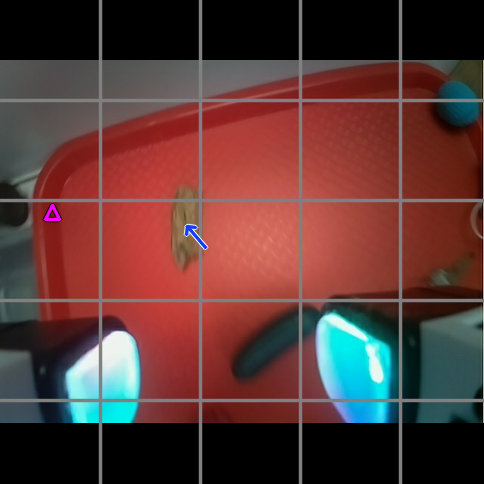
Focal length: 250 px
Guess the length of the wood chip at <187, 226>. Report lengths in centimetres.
6.3 centimeters

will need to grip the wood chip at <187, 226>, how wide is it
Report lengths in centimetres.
2.3 centimeters

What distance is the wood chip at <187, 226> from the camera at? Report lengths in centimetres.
19.2 centimeters

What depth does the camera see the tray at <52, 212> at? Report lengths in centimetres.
21.1 centimeters

